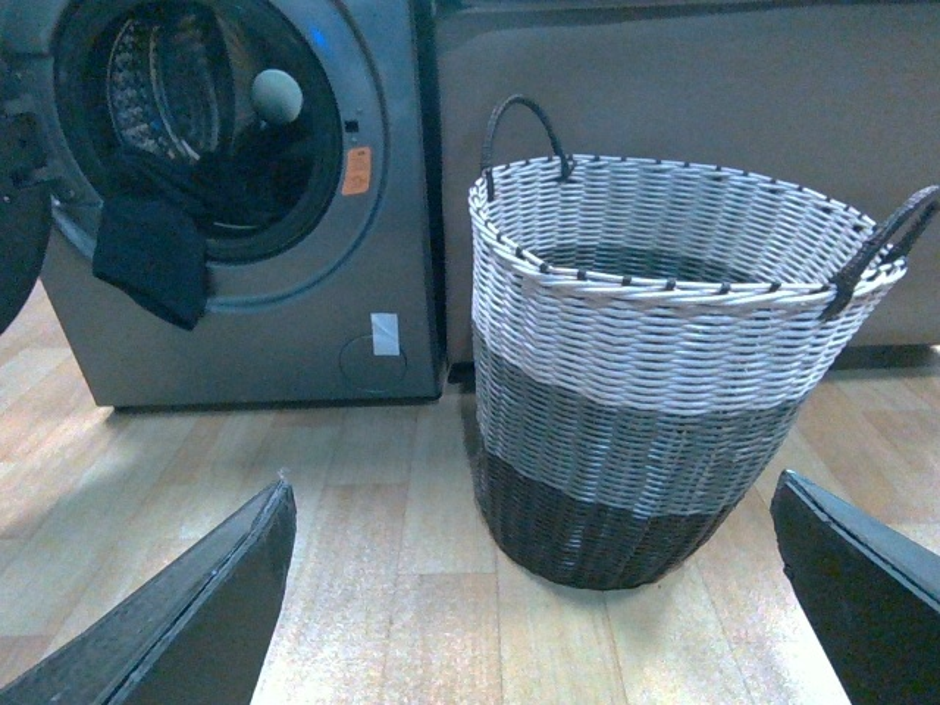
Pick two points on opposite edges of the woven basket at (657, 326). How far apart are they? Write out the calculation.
Physical size ~ 54.4 cm
Edge pixels: (619, 586), (711, 166)
Apparent size = sqrt((711 - 619)**2 + (586 - 166)**2) = 430 px
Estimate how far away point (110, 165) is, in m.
0.815
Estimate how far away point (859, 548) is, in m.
0.080
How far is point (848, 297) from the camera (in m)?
0.465
